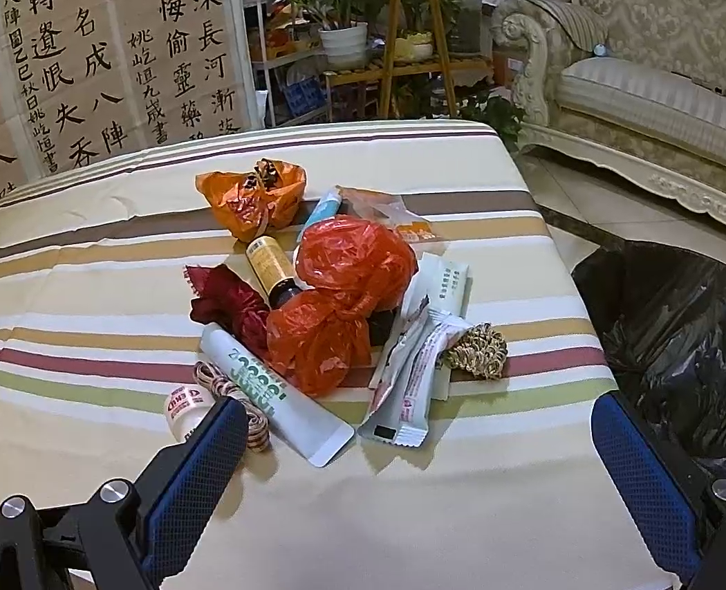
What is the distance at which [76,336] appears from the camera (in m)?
0.240

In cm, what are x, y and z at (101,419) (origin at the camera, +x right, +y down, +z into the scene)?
(-14.4, 6.7, 19.2)

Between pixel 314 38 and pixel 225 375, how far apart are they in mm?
1469

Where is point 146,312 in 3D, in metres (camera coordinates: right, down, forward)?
(-0.141, 0.012, 0.250)

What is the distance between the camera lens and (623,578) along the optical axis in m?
0.109

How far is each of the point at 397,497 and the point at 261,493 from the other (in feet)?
0.186

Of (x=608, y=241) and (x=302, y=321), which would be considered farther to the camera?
(x=608, y=241)

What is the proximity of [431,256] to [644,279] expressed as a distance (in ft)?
0.879

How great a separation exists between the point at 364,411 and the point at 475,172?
0.235 m

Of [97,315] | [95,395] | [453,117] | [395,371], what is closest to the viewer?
[395,371]

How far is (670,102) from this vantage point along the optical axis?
104.6 cm

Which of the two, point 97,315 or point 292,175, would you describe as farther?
point 292,175

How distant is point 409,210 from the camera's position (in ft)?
0.990

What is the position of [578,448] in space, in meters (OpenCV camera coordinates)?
(0.089, 0.066, 0.154)

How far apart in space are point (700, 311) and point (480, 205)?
0.270m

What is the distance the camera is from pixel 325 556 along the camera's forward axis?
0.454 ft

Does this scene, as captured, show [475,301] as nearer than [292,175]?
Yes

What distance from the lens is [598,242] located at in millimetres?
1210

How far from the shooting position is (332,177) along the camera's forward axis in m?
0.353

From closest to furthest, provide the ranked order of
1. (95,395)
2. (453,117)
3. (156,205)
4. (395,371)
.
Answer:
(395,371) < (95,395) < (156,205) < (453,117)

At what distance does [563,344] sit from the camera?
0.642 feet

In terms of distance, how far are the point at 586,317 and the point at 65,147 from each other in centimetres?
105.8

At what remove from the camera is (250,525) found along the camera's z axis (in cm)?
15.0
